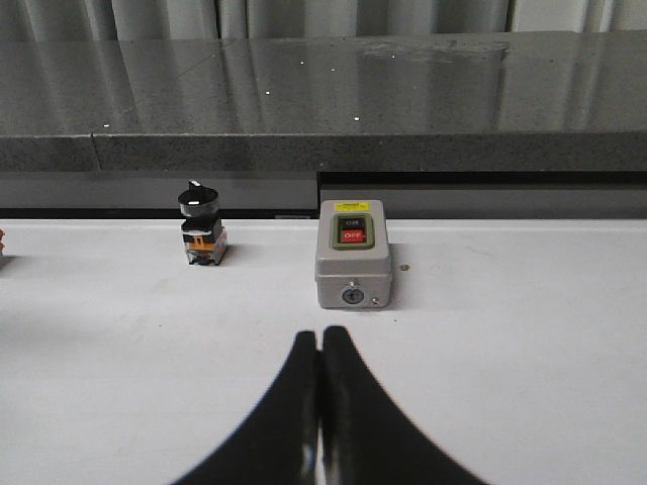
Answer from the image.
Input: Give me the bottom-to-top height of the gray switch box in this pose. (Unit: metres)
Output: Around 0.052 meters.
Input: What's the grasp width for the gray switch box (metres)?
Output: Around 0.054 meters.
